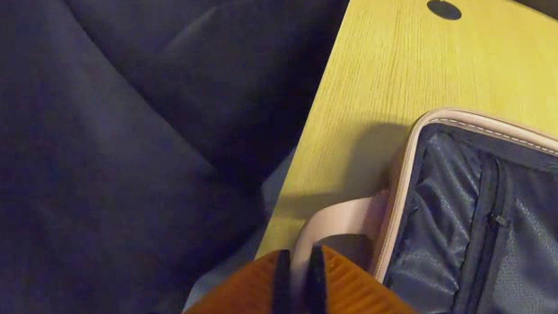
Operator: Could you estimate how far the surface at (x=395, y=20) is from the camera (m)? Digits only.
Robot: 0.305
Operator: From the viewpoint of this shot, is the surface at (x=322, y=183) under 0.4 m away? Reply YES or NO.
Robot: YES
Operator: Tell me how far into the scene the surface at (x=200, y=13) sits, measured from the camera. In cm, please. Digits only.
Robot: 33.6
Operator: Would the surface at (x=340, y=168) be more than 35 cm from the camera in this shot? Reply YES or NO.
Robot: NO
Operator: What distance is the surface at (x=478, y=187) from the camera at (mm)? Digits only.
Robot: 176
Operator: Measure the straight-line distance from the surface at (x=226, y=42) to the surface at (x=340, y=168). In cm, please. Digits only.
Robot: 28.0
